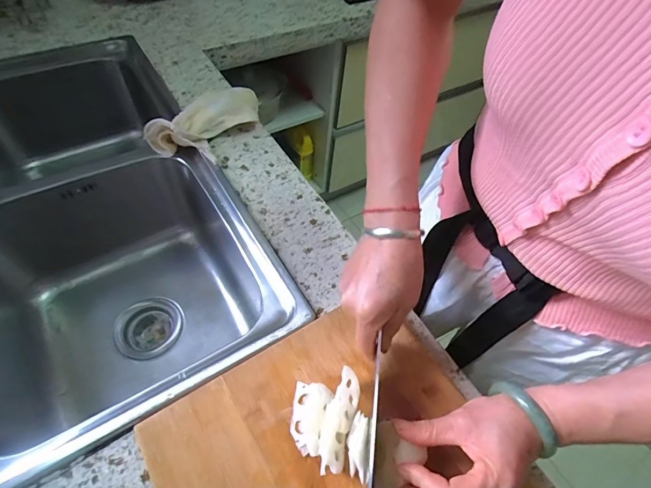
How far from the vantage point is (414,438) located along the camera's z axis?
316mm

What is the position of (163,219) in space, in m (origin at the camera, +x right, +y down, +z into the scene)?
(-0.304, -0.046, 0.709)

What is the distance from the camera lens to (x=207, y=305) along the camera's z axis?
689 mm

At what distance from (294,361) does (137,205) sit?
1.436 ft

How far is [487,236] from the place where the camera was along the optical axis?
379mm

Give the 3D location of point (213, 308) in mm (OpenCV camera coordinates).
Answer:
(-206, 118, 690)

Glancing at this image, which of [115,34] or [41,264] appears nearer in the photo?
[41,264]

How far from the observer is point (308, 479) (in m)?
0.345

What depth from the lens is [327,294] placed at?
0.481 meters

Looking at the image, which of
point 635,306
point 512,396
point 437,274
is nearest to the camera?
point 635,306

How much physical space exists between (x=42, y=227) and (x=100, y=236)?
0.086 meters

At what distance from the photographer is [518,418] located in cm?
31.1

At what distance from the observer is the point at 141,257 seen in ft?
2.344

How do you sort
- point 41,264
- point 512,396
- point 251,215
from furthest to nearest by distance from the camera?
1. point 41,264
2. point 251,215
3. point 512,396

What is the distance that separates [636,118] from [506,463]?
249 millimetres

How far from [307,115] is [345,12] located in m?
0.325

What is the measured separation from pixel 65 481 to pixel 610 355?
530mm

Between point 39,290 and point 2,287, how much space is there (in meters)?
0.051

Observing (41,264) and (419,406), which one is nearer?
(419,406)

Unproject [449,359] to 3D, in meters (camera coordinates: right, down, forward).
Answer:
(0.147, 0.137, 0.447)

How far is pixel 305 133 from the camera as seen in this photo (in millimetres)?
1294

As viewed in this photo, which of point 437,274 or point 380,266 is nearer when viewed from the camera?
point 380,266

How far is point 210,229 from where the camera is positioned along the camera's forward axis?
2.491 feet
